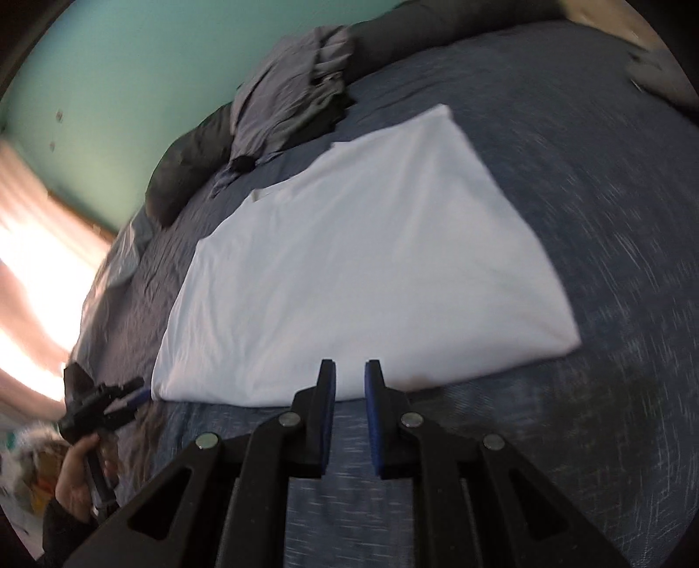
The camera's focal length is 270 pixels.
1. Looking at this photo, what's the depth of the surface at 349,513?
a. 259 mm b. 567 mm c. 119 mm
c.
2. what depth is the surface at 305,358 at
a. 194 mm b. 537 mm c. 322 mm
a.
3. Work out how far the surface at 305,358 is from the surface at 142,342.
a. 506 mm b. 146 mm c. 941 mm d. 272 mm
a.
4. farther from camera: the surface at 332,188 or the surface at 281,304?
a. the surface at 332,188 b. the surface at 281,304
a.
5. Roughly how far is the surface at 281,304 from the surface at 182,410 in the actual scene?
a. 283 mm b. 196 mm
b.
